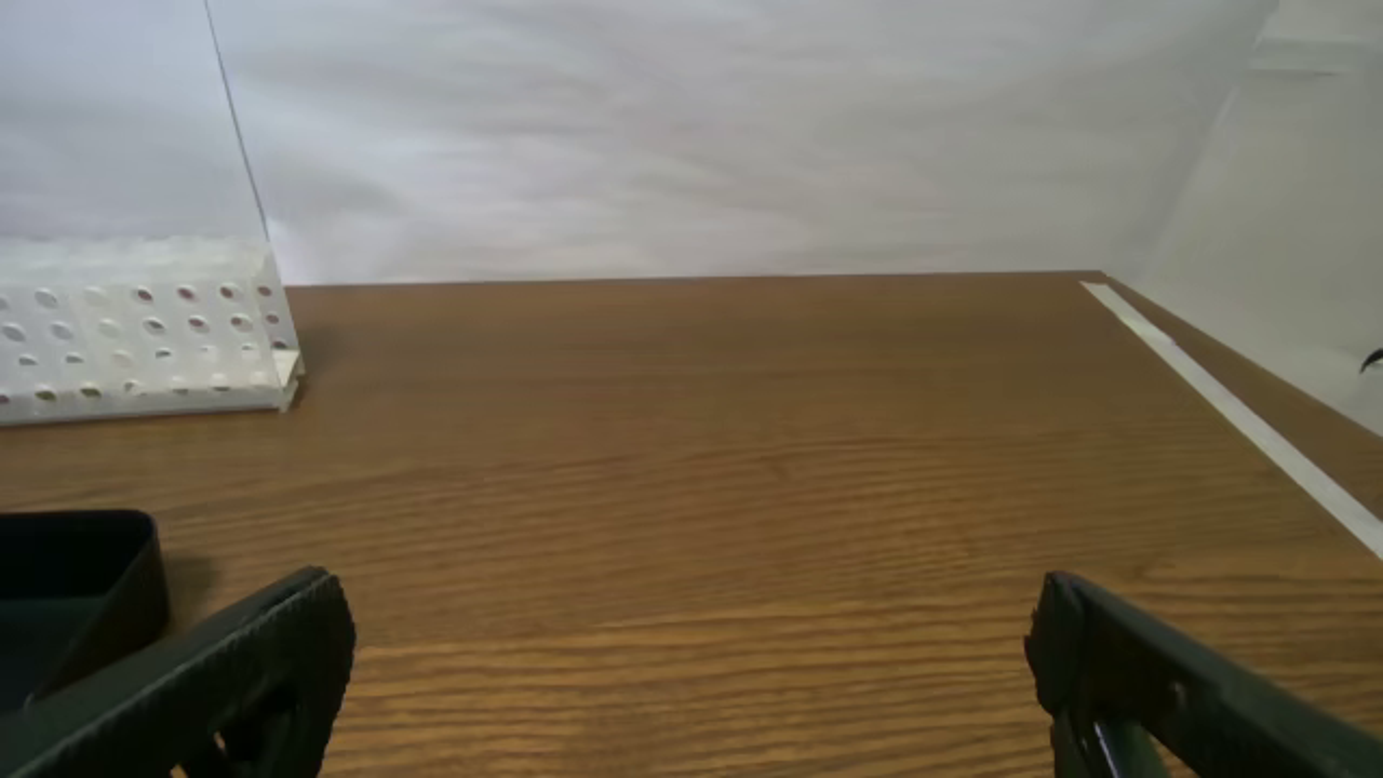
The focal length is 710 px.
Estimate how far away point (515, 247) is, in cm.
60.0
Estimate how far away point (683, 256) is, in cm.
63.1
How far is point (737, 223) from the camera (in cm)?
62.2
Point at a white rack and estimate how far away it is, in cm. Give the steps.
Pixel: (145, 323)
Edge pixels: (149, 241), (151, 414)
Size in the image = √((151 - 149)² + (414 - 241)²) = 173 px
Physical size ≈ 10.2 cm
Depth = focal length · physical size / size in the image = 710 · 10.2 / 173 = 41.9 cm
